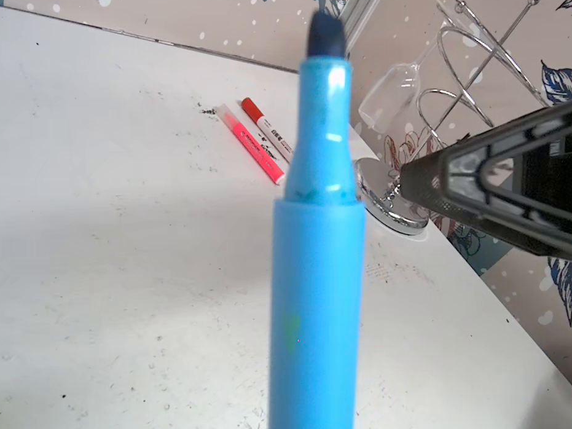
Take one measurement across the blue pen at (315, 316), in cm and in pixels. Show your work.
True size: about 1.3 cm
Edges: (271, 315), (359, 318)
Apparent size = sqrt((359 - 271)^2 + (318 - 315)^2) = 88 px
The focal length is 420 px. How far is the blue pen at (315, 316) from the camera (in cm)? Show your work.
Distance from the camera = focal length * true size / apparent size = 420 * 1.3 / 88 = 6.2 cm
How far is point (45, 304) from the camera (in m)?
0.277
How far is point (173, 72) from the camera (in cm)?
56.3
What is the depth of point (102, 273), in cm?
31.5
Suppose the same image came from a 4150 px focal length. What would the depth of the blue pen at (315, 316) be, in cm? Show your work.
Distance from the camera = focal length * true size / apparent size = 4150 * 1.3 / 88 = 61.3 cm
